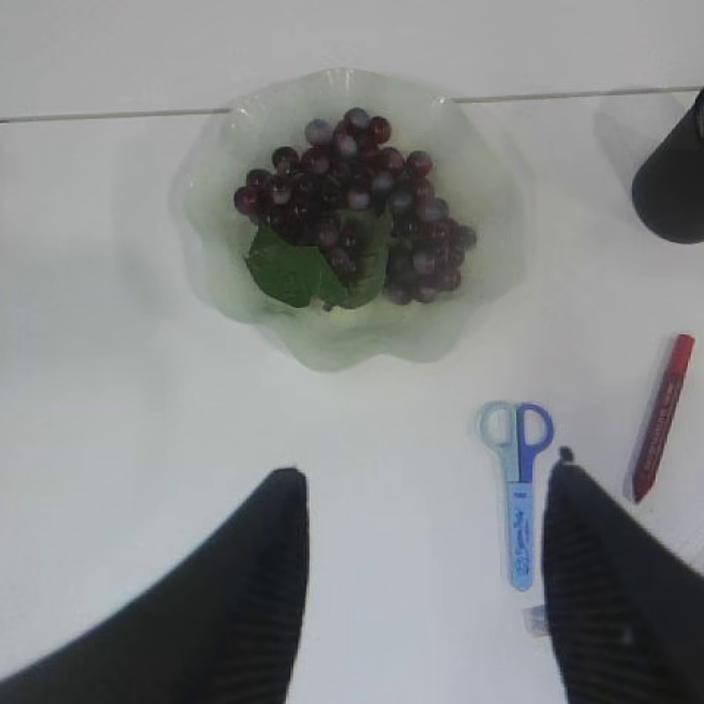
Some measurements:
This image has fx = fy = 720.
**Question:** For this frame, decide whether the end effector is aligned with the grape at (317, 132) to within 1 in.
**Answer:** No

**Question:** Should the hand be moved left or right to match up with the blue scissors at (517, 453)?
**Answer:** right

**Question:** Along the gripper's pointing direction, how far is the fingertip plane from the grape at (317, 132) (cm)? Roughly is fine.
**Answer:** 39

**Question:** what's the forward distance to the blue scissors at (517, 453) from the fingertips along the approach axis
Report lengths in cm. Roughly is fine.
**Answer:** 33

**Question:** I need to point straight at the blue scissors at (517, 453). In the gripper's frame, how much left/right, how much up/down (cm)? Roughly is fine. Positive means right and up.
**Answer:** [7, -19]

